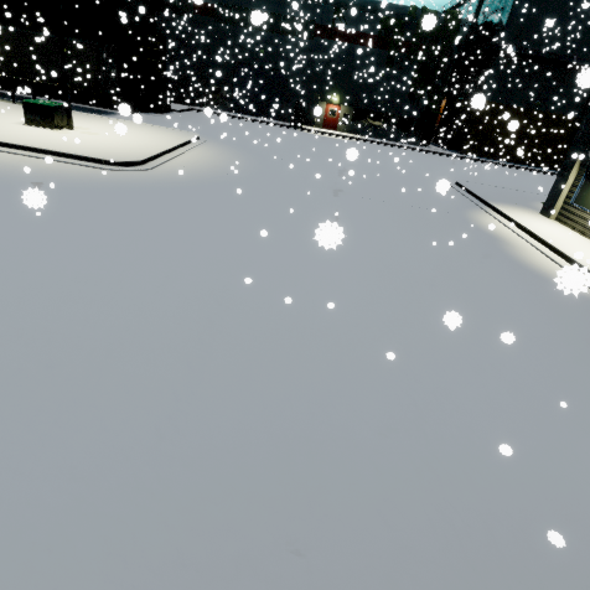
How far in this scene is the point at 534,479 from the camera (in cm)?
488

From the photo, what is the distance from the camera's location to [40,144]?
15062 millimetres

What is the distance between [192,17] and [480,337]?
1601 inches

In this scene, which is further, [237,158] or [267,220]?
[237,158]

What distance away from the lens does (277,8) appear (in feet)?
117

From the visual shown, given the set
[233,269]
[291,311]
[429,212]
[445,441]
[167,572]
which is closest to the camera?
[167,572]

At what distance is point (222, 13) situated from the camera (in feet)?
111

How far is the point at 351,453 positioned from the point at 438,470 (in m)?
1.06

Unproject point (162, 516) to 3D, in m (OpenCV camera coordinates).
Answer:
(-1.26, 2.11, 3.73)

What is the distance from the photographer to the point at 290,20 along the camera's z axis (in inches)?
1424

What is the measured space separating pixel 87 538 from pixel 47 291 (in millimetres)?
4689

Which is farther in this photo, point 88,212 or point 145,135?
point 145,135

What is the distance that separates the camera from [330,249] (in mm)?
10846

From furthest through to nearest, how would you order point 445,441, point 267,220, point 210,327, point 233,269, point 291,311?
point 267,220
point 233,269
point 291,311
point 210,327
point 445,441

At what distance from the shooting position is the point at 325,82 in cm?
3817

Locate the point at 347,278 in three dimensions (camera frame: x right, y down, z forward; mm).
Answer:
(1236, -383, 9356)

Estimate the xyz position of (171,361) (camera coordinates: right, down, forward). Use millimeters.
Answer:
(-1792, 969, 5732)

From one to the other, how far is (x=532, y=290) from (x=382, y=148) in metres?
28.4

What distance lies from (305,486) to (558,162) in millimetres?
47776

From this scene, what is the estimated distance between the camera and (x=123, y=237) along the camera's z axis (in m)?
9.35

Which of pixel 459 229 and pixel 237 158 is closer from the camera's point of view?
pixel 459 229

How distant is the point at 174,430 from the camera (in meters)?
4.62

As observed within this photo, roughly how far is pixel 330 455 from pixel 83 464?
2682mm
